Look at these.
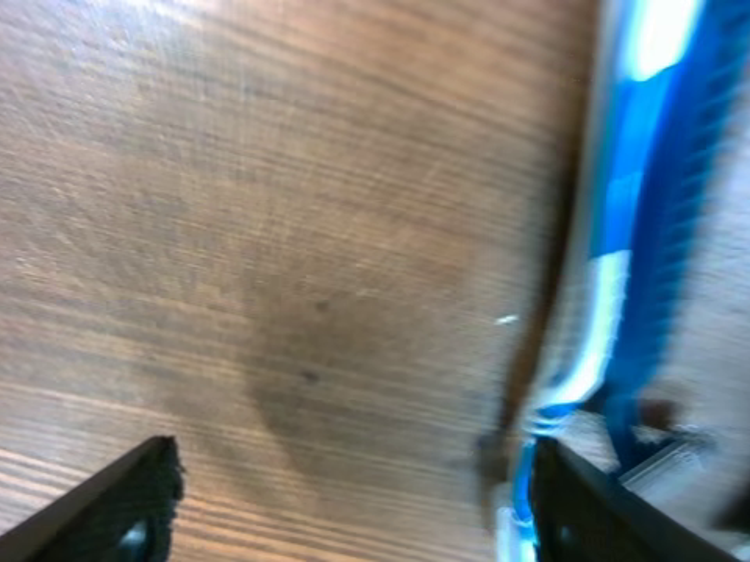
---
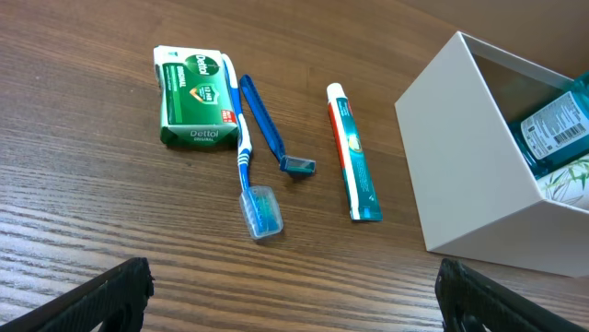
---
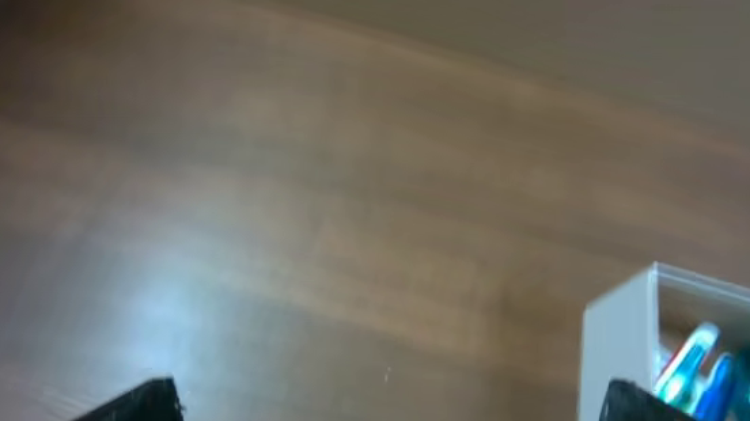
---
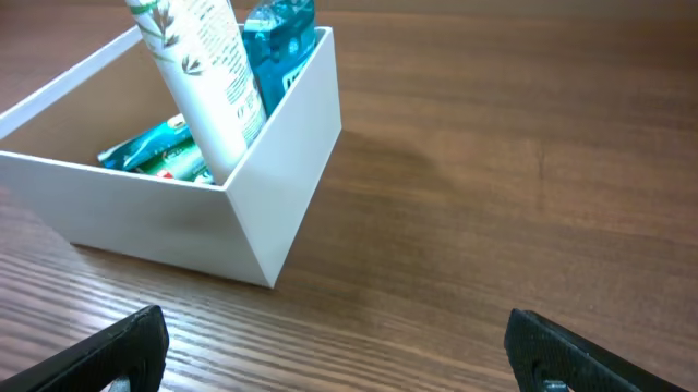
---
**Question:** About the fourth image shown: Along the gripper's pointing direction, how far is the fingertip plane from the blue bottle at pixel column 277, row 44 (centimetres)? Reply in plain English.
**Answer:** The blue bottle at pixel column 277, row 44 is 17.6 cm ahead.

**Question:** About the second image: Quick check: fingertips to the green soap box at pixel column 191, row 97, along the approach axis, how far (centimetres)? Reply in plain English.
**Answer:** Roughly 15.1 cm.

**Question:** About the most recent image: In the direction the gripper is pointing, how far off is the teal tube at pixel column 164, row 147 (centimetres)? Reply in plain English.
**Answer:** About 21.4 cm, forward only.

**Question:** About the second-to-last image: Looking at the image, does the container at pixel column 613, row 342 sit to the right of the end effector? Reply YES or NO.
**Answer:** YES

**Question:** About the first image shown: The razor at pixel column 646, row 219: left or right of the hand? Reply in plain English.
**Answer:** The answer is right.

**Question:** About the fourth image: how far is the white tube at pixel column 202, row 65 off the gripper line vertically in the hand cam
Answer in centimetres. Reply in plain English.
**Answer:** Go 5.7 cm up.

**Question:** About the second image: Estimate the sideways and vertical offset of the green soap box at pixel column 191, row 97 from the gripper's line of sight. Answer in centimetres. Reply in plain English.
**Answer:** Just 7.7 cm to the left and 2.1 cm up.

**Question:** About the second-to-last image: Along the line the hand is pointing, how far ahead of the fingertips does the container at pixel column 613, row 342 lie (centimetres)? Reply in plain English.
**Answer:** About 22.0 cm, forward only.

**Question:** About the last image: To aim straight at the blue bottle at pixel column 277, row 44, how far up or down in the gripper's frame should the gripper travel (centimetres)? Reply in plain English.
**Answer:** Shift 6.5 cm up to line up.

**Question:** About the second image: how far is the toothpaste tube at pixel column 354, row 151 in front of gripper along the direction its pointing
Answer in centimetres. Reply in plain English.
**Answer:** Approx. 17.6 cm.

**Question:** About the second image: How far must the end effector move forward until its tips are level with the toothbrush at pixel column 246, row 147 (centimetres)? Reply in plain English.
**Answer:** 14.7 cm forward.

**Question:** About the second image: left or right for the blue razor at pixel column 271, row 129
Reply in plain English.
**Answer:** Looks like left.

